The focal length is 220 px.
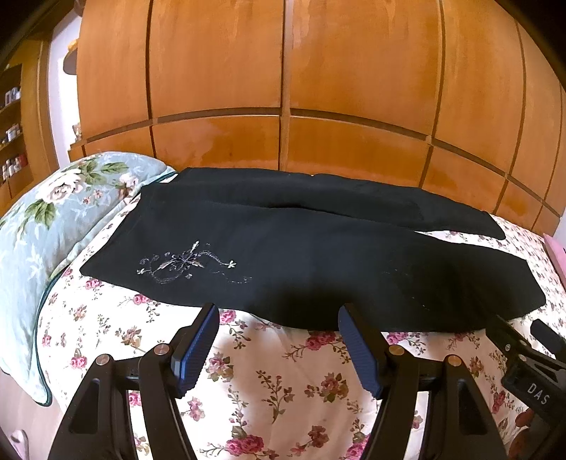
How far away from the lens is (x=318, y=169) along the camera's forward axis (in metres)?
0.532

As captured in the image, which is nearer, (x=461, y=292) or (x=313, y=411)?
(x=313, y=411)

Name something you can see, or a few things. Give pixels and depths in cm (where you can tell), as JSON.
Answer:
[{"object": "wooden panelled wardrobe", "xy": [283, 88], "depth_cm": 41.5}, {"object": "floral bedsheet", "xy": [276, 382], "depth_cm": 15.3}, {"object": "blue floral pillow", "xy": [39, 241]}]

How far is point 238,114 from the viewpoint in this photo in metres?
0.465

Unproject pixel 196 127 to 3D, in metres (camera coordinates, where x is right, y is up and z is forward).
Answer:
(-0.225, 0.314, 0.490)

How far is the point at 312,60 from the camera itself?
1.178 ft

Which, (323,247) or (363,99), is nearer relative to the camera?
(323,247)

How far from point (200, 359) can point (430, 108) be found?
645 millimetres

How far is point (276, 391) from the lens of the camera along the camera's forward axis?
0.482 feet

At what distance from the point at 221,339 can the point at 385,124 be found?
1.818 ft

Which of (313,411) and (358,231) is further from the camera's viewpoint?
(358,231)

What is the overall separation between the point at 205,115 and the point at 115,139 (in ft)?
1.194

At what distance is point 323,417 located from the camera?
129 millimetres

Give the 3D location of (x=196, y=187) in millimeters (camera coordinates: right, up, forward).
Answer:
(-152, 103, 359)

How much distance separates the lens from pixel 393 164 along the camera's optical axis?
488mm

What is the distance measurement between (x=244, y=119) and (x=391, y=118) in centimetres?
36.8

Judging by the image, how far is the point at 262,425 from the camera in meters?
0.125

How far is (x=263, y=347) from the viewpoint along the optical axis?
0.573 ft
